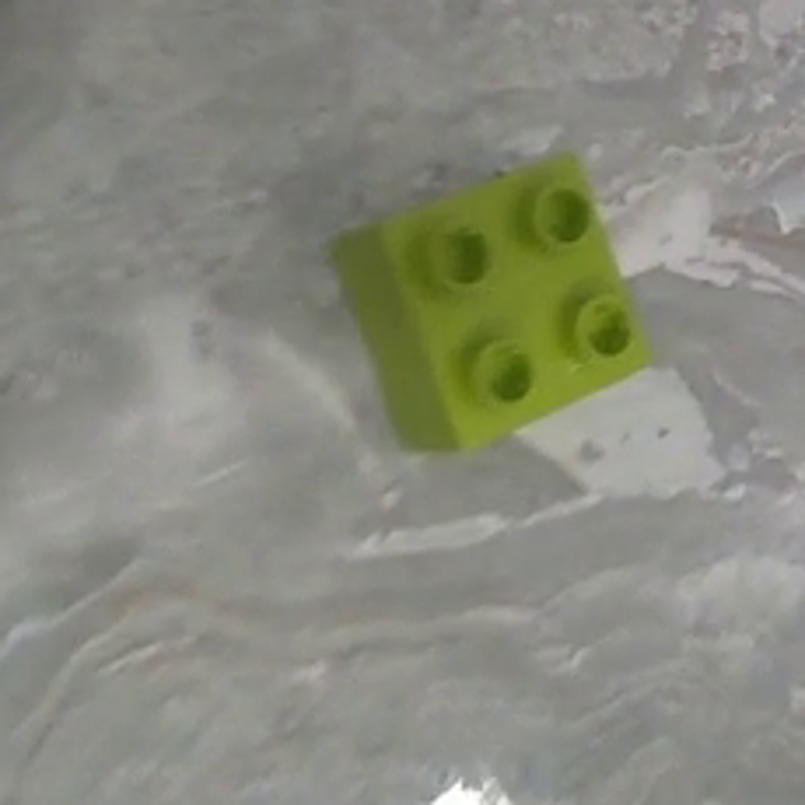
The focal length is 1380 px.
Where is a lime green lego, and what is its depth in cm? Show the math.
Location: (495, 299)
Endpoints: (371, 355), (614, 265)
Size in pixels = √((614 − 371)² + (355 − 265)²) = 259 px
True size ≈ 3.5 cm
Depth = focal length × true size / size in pixels = 1380 × 3.5 / 259 = 18.6 cm
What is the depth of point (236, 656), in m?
0.178
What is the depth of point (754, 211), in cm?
22.3
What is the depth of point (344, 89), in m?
0.197
